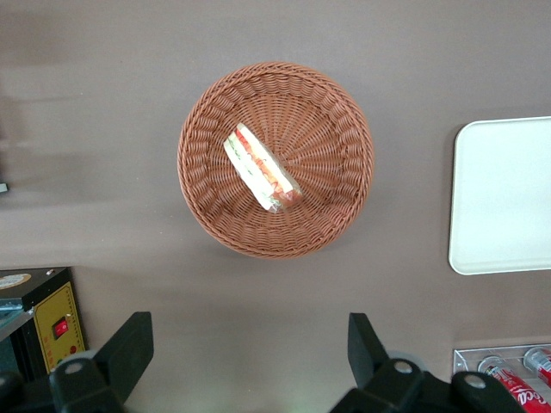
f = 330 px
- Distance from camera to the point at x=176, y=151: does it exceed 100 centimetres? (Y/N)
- N
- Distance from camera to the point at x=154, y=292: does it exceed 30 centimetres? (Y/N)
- Y
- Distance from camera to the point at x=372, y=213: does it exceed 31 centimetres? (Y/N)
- Y
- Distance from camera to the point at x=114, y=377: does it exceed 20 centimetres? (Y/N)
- N
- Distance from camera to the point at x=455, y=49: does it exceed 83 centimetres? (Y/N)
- N
